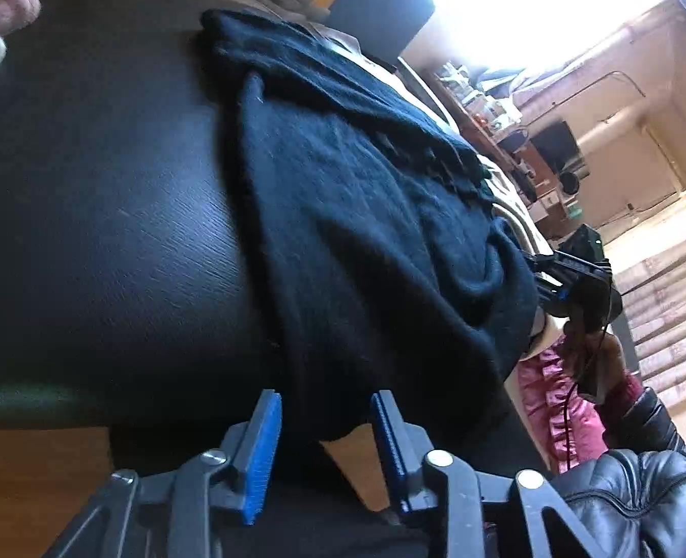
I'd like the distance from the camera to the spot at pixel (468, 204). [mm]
Around 349 mm.

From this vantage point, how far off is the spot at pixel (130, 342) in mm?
94 mm, roughly.

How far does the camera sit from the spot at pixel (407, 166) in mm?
It's 284 mm away.

